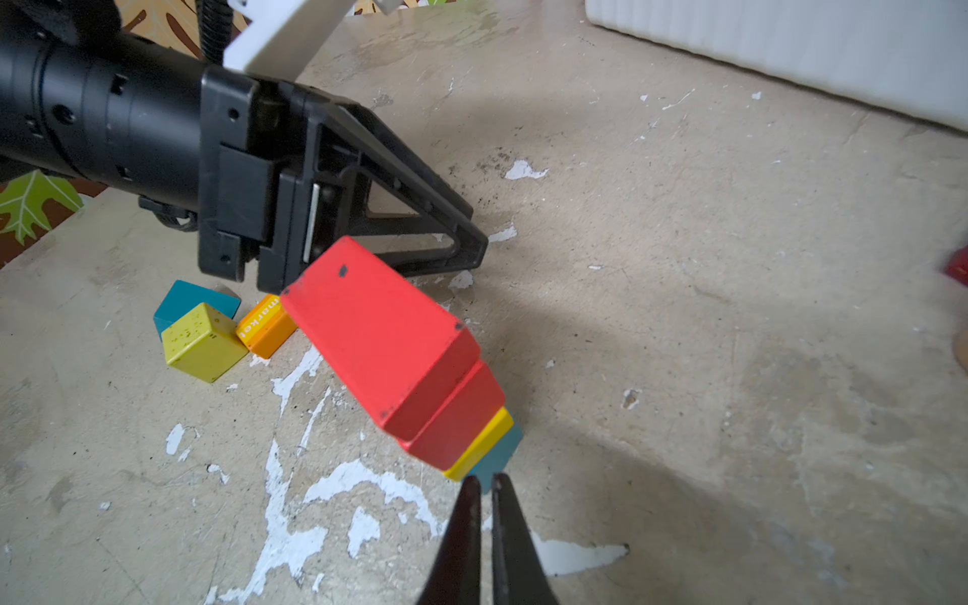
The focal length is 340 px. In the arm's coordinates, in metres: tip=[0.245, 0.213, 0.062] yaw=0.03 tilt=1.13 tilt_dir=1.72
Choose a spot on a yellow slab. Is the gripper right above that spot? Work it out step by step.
Yellow slab: at (267, 326)
Going straight down, the gripper lands at: (514, 519)
Gap right in the picture ≈ -0.145 m
Gap up in the picture ≈ 0.099 m
Picture right, in the arm's axes = (cos(yaw), sin(yaw)) = (cos(0.03), sin(0.03)) = (1.000, 0.030)
Picture up, in the arm's axes = (-sin(yaw), cos(yaw)) = (-0.030, 1.000)
Move = gap right × picture right + gap up × picture up = -0.145 × (1.000, 0.030) + 0.099 × (-0.030, 1.000) = (-0.148, 0.095) m
Target = tip + move = (0.245, 0.213) + (-0.148, 0.095) = (0.097, 0.308) m
Length of the move = √((-0.148)² + 0.095²) = 0.176 m
Lined up (within 0.02 m)? 0.176 ≥ 0.02, so no
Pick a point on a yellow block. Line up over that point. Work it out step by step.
Yellow block: at (203, 347)
Going straight down, the gripper lands at: (514, 519)
Gap right in the picture ≈ -0.176 m
Gap up in the picture ≈ 0.086 m
Picture right, in the arm's axes = (cos(yaw), sin(yaw)) = (cos(0.03), sin(0.03)) = (1.000, 0.030)
Picture up, in the arm's axes = (-sin(yaw), cos(yaw)) = (-0.030, 1.000)
Move = gap right × picture right + gap up × picture up = -0.176 × (1.000, 0.030) + 0.086 × (-0.030, 1.000) = (-0.179, 0.081) m
Target = tip + move = (0.245, 0.213) + (-0.179, 0.081) = (0.066, 0.294) m
Length of the move = √((-0.179)² + 0.081²) = 0.196 m
Lined up before moving (within 0.02 m)? 0.196 ≥ 0.02, so no
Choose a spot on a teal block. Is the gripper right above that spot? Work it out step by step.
Teal block: at (186, 295)
Going straight down, the gripper lands at: (514, 519)
Gap right in the picture ≈ -0.218 m
Gap up in the picture ≈ 0.132 m
Picture right, in the arm's axes = (cos(yaw), sin(yaw)) = (cos(0.03), sin(0.03)) = (1.000, 0.030)
Picture up, in the arm's axes = (-sin(yaw), cos(yaw)) = (-0.030, 1.000)
Move = gap right × picture right + gap up × picture up = -0.218 × (1.000, 0.030) + 0.132 × (-0.030, 1.000) = (-0.222, 0.125) m
Target = tip + move = (0.245, 0.213) + (-0.222, 0.125) = (0.023, 0.338) m
Length of the move = √((-0.222)² + 0.125²) = 0.255 m
Lined up (within 0.02 m)? 0.255 ≥ 0.02, so no
